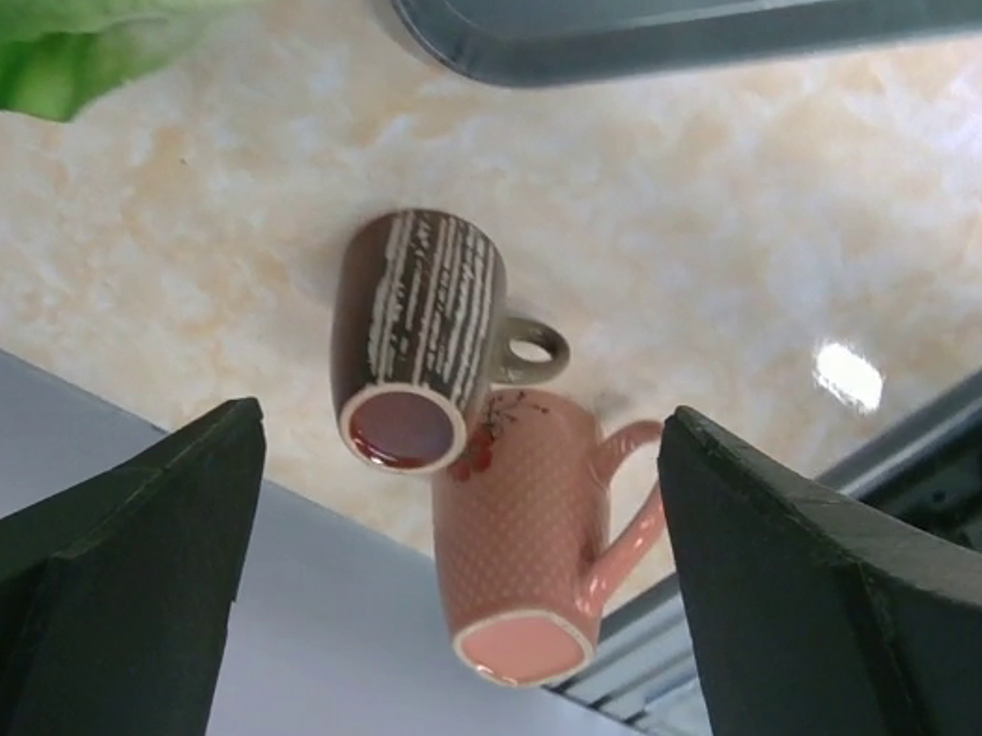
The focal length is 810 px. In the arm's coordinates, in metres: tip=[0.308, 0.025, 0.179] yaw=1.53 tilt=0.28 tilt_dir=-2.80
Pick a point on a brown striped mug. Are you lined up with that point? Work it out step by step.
Brown striped mug: pixel (419, 333)
Going straight down, the gripper lands at: (503, 109)
Error right in the image ≈ -0.022 m
Error up in the image ≈ -0.052 m
Image right, in the arm's axes = (cos(yaw), sin(yaw)) = (cos(1.53), sin(1.53)) = (0.041, 0.999)
Image up, in the arm's axes = (-sin(yaw), cos(yaw)) = (-0.999, 0.041)
Move = error right × image right + error up × image up = -0.022 × (0.041, 0.999) + (-0.052) × (-0.999, 0.041) = (0.051, -0.024) m
Target = tip + move = (0.308, 0.025) + (0.051, -0.024) = (0.359, 0.001) m
Distance to move = √(0.051² + (-0.024)²) = 0.056 m
Lined up (within 0.02 m)? 0.056 ≥ 0.02, so no
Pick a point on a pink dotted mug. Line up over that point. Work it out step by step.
Pink dotted mug: pixel (527, 529)
Going straight down, the gripper lands at: (503, 109)
Error right in the image ≈ 0.019 m
Error up in the image ≈ -0.143 m
Image right, in the arm's axes = (cos(yaw), sin(yaw)) = (cos(1.53), sin(1.53)) = (0.041, 0.999)
Image up, in the arm's axes = (-sin(yaw), cos(yaw)) = (-0.999, 0.041)
Move = error right × image right + error up × image up = 0.019 × (0.041, 0.999) + (-0.143) × (-0.999, 0.041) = (0.144, 0.013) m
Target = tip + move = (0.308, 0.025) + (0.144, 0.013) = (0.452, 0.038) m
Distance to move = √(0.144² + 0.013²) = 0.145 m
Lined up before the move (within 0.02 m)? 0.145 ≥ 0.02, so no
